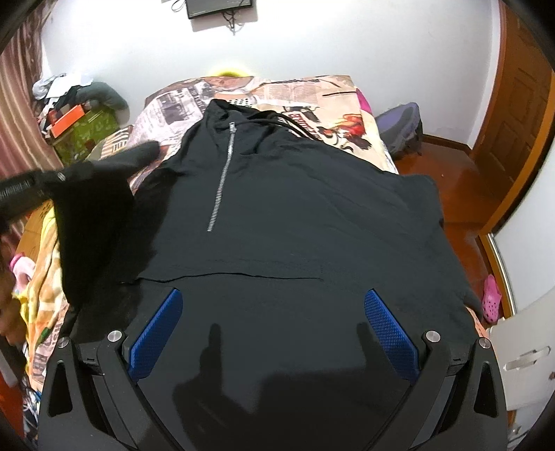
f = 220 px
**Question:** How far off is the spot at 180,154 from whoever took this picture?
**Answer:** 32.9 centimeters

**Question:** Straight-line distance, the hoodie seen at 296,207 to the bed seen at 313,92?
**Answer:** 54.0 centimeters

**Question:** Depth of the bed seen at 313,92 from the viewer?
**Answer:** 58.7 centimeters

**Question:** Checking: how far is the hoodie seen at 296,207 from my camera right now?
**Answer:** 24.1 centimeters

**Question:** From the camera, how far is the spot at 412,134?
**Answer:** 112.6 centimeters

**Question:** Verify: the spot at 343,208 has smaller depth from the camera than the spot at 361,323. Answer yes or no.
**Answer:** no

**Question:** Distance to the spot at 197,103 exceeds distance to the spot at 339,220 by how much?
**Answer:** 34.8 centimeters

